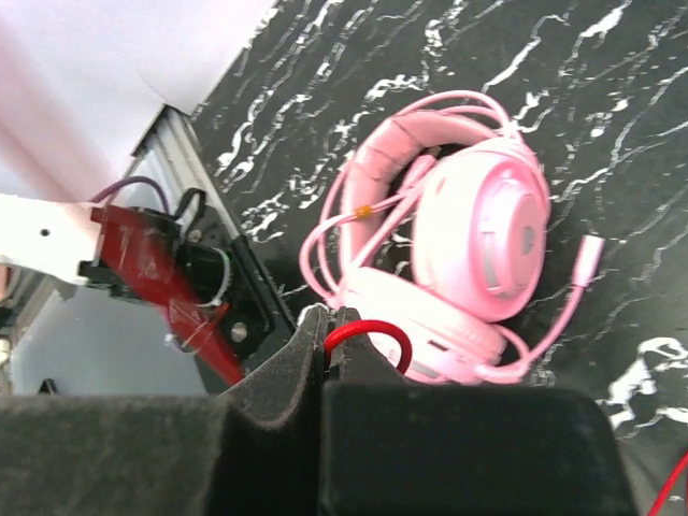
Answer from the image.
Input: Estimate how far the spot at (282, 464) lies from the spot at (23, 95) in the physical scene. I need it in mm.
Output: ~708 millimetres
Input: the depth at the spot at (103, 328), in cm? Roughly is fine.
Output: ~66 centimetres
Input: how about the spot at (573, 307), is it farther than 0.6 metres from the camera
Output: no
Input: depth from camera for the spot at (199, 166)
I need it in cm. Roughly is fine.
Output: ~61 centimetres
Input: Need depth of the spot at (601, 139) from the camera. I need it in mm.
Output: ~310 millimetres
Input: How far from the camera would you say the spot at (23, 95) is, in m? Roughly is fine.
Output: ~0.59 metres
